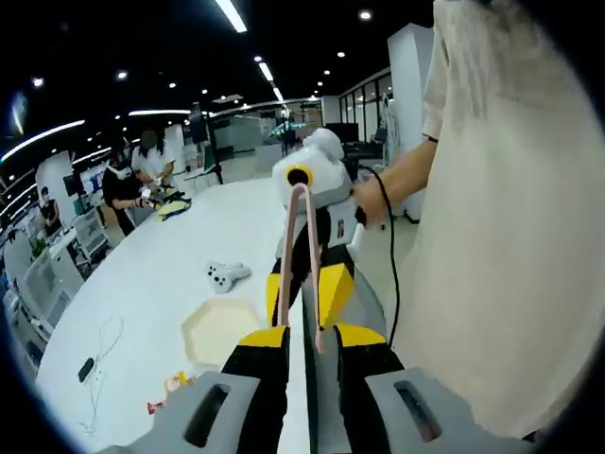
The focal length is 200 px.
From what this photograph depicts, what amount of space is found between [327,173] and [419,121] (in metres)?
2.089

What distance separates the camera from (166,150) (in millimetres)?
1422

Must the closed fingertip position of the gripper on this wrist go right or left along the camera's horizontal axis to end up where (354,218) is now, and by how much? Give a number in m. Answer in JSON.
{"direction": "right", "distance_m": 0.047}

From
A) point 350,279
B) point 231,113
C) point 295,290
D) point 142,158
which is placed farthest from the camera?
point 231,113

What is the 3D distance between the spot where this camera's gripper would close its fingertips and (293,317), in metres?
0.375

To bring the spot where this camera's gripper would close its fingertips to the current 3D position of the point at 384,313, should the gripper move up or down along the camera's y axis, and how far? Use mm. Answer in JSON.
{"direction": "down", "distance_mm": 83}

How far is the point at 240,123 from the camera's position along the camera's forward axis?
189.63 inches

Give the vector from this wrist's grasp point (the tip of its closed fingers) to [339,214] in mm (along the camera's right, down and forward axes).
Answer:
(35, -69, 74)

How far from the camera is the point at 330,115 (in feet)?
16.909

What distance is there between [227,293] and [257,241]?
28.1 centimetres

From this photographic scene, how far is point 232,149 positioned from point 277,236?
5253 millimetres

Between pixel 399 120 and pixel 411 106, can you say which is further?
pixel 399 120

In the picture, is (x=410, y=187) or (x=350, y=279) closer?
(x=350, y=279)

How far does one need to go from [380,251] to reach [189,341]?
1902mm

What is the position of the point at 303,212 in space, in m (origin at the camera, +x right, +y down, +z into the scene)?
(-0.004, -0.023, 0.225)

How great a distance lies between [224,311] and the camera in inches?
18.62

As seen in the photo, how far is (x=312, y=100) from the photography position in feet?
16.298

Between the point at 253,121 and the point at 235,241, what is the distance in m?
5.265

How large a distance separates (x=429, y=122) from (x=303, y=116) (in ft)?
18.192

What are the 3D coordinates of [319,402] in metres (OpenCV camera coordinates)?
(0.024, 0.339, 0.292)

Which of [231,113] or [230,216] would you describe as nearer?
[230,216]

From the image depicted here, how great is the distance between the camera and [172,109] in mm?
3651

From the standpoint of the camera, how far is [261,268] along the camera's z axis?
2.085 ft

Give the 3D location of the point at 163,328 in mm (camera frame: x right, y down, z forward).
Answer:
(-408, 272, 408)

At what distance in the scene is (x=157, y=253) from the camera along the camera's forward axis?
0.744 m

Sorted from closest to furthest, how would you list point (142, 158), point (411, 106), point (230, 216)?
1. point (230, 216)
2. point (142, 158)
3. point (411, 106)

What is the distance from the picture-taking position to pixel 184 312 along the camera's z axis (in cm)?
46.9
